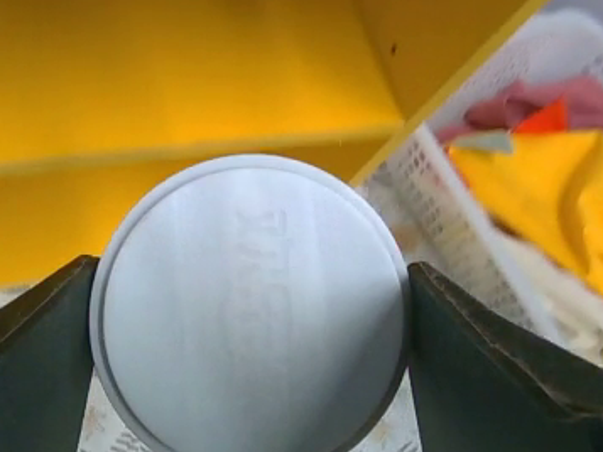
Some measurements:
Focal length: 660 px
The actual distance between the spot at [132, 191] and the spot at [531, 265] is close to 29.5 cm.
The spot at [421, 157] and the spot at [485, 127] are 11.5 cm apart.
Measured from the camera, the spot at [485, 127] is 60.1 cm away.
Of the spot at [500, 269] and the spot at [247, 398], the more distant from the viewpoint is the spot at [500, 269].
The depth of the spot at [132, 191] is 48.7 cm.
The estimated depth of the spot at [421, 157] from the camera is 51.9 cm.
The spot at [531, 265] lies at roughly 47.7 cm from the camera.
